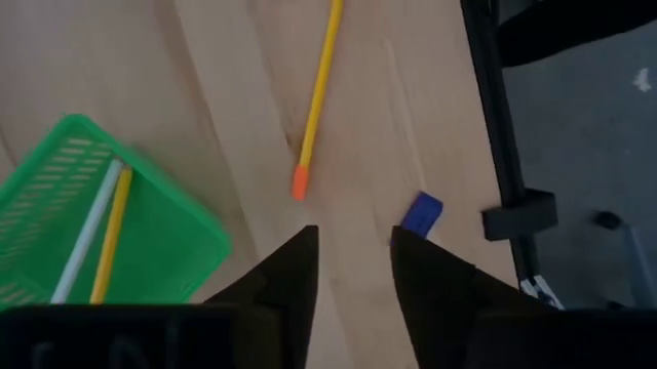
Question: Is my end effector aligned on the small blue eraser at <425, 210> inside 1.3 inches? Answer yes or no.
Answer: No.

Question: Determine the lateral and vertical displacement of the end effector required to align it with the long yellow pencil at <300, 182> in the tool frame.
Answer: Left 1.3 inches, then down 0.9 inches.

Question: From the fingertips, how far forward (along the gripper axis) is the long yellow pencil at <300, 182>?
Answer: 5.2 inches.

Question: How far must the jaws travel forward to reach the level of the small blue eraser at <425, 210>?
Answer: 5.4 inches.

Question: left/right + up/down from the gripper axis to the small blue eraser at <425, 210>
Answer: Right 2.5 inches, then down 1.9 inches.

